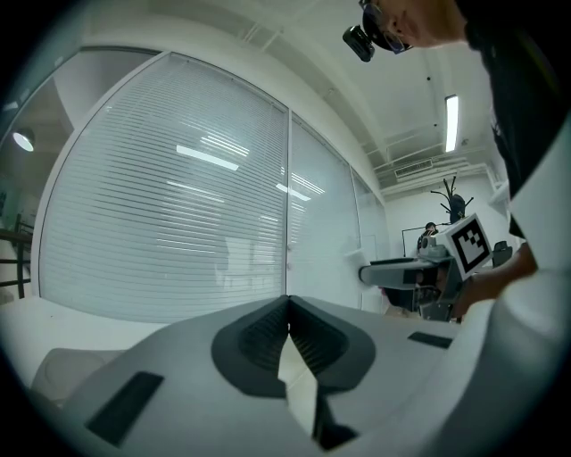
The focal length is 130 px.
Q1. Quick check: how far is the blinds at (169, 214) from the point at (194, 257) (centimeters)? Number only.
A1. 18.4

Q2. What's the camera depth reading for the blinds at (169, 214) (centimeters)? Number only.
A2. 40.0

Q3. How far is the point at (335, 275) from where the picture was taken (centimeters)? Number only.
A3. 98.7

Q4. How far into the scene is the point at (194, 257), counting from the camera (centimeters)? Number only.
A4. 43.9

